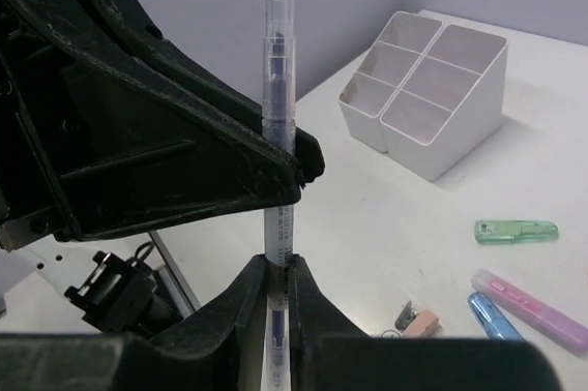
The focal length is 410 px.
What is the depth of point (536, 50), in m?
0.655
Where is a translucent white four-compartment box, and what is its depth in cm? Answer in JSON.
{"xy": [421, 100], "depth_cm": 53.8}
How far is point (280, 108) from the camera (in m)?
0.118
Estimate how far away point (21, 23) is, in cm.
12.5
